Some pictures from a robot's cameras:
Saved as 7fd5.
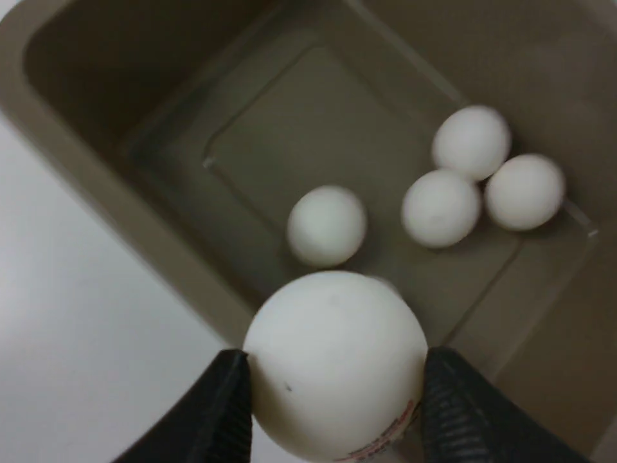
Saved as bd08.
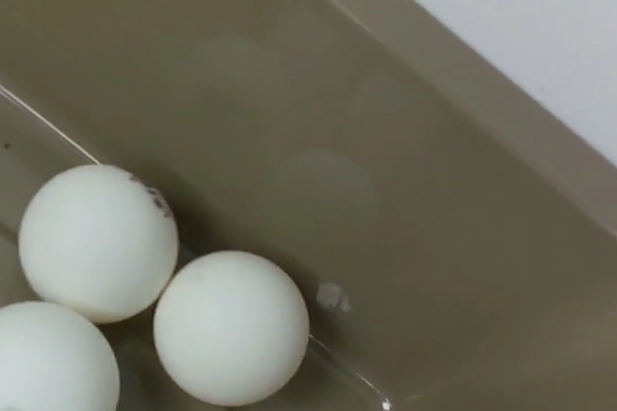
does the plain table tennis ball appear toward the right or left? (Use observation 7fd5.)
right

